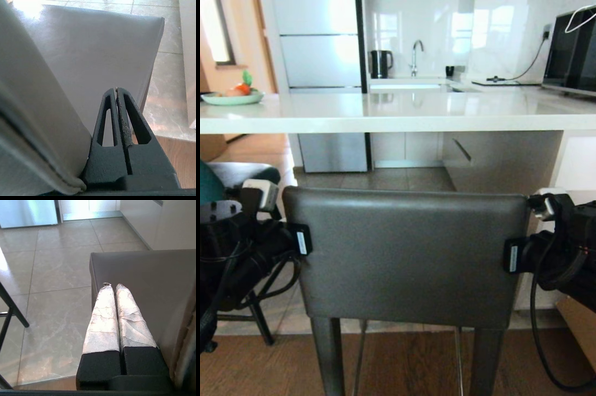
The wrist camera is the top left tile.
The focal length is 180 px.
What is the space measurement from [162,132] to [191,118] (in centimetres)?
14.4

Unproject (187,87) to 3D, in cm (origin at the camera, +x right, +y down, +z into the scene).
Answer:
(47.7, -5.8, 91.4)

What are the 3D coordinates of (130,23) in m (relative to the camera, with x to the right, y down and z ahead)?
(0.069, -0.155, 0.361)

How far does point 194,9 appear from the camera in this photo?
3.469ft

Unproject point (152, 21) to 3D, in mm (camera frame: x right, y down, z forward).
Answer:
(113, -158, 357)

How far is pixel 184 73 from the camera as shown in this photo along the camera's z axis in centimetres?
99.9

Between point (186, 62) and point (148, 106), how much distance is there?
14.70 inches

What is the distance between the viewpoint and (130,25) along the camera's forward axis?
0.358m

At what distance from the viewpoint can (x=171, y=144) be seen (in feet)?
2.554

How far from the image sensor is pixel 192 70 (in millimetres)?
870

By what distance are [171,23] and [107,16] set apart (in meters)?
1.090

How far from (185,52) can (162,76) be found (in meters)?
0.229

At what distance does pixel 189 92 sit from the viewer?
2.886 feet

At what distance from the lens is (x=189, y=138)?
2.581ft

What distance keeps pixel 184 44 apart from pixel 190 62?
0.774 feet

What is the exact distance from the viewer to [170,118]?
85.0 centimetres

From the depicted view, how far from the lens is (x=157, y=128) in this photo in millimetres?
825
